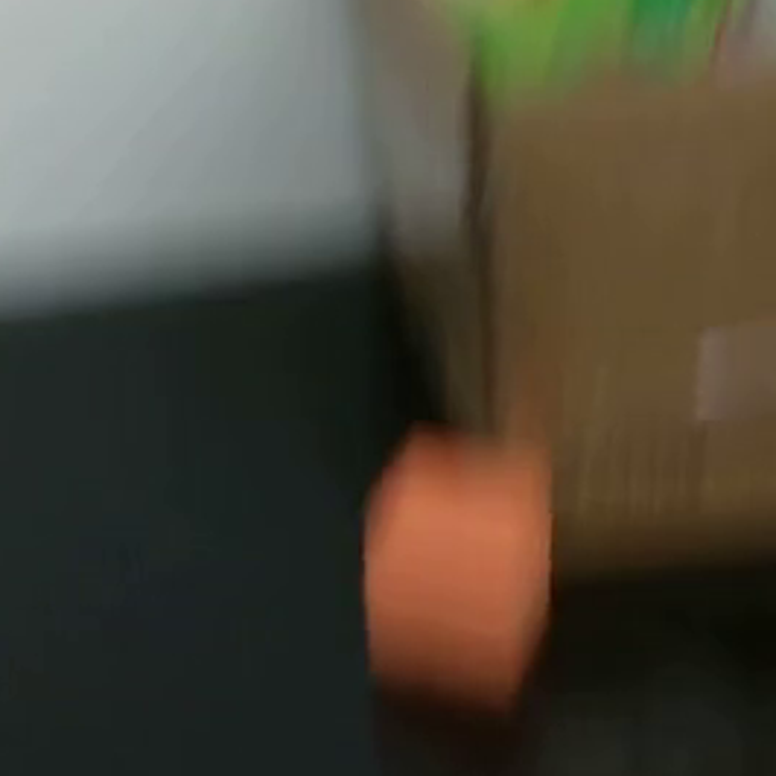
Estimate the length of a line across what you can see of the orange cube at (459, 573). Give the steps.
True size ≈ 4.5 cm
Edge pixels: (366, 573), (549, 573)
Apparent size = 549 - 366 = 183 px
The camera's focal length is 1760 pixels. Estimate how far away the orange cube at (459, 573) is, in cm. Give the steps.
Distance from the camera = focal length * true size / apparent size = 1760 * 4.5 / 183 = 43.3 cm
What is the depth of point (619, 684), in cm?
40.3
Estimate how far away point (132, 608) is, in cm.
43.9
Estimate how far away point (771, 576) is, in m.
0.437
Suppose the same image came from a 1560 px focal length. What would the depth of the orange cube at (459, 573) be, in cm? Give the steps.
Distance from the camera = focal length * true size / apparent size = 1560 * 4.5 / 183 = 38.4 cm
